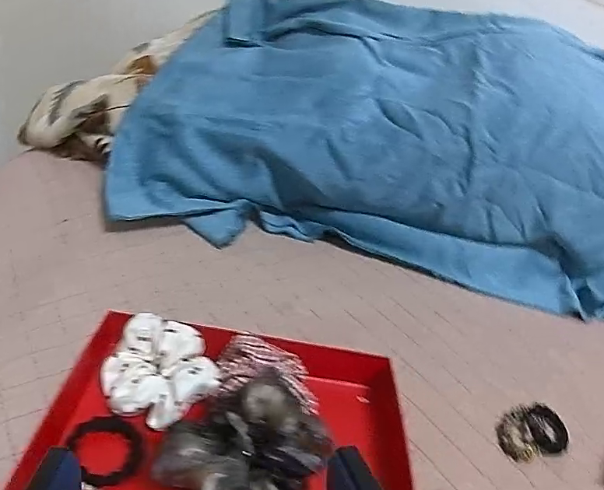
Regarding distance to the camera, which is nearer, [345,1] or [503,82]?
[503,82]

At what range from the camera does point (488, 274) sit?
61.0 cm

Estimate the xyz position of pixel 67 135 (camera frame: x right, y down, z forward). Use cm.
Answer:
(-38.0, -19.8, 72.1)

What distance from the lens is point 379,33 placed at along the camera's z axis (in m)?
0.798

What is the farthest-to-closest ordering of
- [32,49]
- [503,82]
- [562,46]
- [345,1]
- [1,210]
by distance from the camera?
[32,49]
[345,1]
[562,46]
[503,82]
[1,210]

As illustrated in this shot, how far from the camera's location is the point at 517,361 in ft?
1.529

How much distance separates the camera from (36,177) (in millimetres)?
675

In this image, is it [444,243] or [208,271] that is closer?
[208,271]

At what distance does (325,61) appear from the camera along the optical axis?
73.1 cm

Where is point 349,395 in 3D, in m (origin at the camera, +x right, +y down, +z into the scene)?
(0.040, 0.119, 0.372)

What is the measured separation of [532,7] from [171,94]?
724 millimetres

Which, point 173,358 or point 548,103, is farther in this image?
point 548,103

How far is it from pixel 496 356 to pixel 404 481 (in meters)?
0.241

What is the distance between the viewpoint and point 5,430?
263mm

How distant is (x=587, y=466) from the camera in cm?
34.3

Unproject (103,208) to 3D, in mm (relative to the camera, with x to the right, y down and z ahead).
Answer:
(-265, -56, 607)

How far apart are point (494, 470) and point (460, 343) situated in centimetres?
16.5

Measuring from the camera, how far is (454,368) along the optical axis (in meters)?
0.436

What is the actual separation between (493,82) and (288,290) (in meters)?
0.448

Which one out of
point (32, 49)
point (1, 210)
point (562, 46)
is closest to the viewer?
point (1, 210)

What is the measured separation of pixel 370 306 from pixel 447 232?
0.646 feet

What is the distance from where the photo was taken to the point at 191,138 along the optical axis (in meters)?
0.634

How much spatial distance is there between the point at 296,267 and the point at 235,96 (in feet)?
0.970
